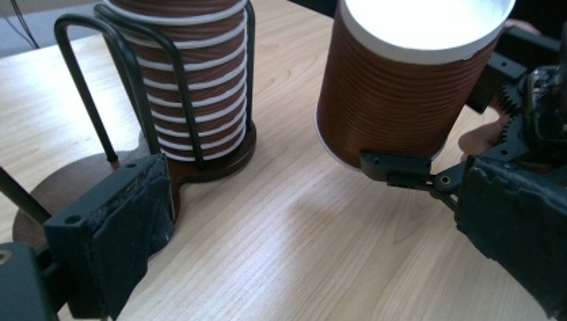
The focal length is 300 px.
more remote of point (x=493, y=180) and point (x=453, y=252) = Point (x=453, y=252)
true distance point (x=172, y=255) to point (x=493, y=180) = 7.7 inches
point (x=258, y=295) observed depth = 7.6 inches
farther from viewpoint point (x=172, y=255) vs point (x=297, y=167) = Point (x=297, y=167)
point (x=167, y=121) distance from viewpoint = 8.5 inches
depth at point (x=267, y=226) = 9.0 inches
